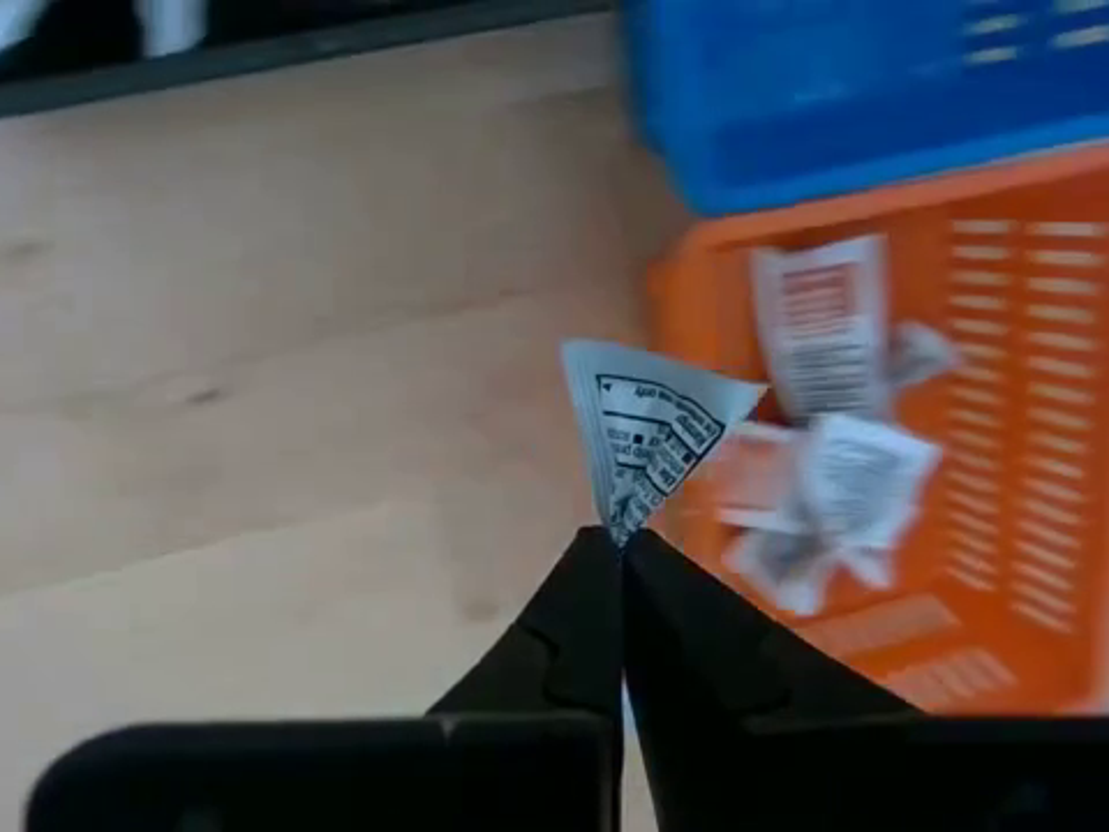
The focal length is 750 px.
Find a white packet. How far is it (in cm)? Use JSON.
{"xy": [657, 405], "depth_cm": 12.3}
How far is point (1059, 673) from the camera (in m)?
0.210
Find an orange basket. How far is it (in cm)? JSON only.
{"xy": [1022, 241], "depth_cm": 19.3}
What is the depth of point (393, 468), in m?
0.205
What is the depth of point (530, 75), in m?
0.182
